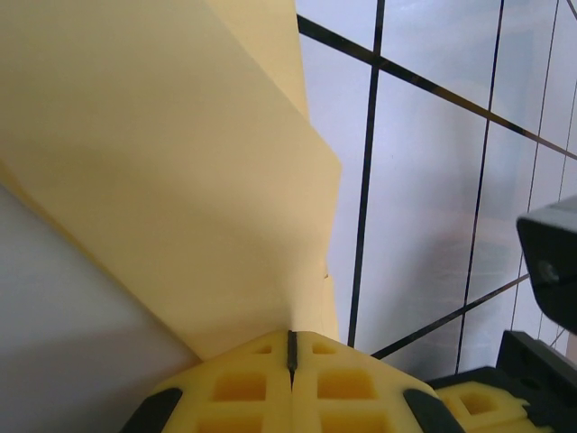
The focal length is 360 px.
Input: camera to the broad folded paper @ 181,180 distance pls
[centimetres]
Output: It's roughly 7 cm from the lens.
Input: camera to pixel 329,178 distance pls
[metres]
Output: 0.10 m from the camera.
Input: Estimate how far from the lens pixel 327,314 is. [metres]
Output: It's 0.11 m away.
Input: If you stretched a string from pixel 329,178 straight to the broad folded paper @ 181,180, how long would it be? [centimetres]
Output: Close to 4 cm.
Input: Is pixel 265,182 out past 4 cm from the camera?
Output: yes
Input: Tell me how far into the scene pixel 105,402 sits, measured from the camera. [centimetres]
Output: Around 7 cm.
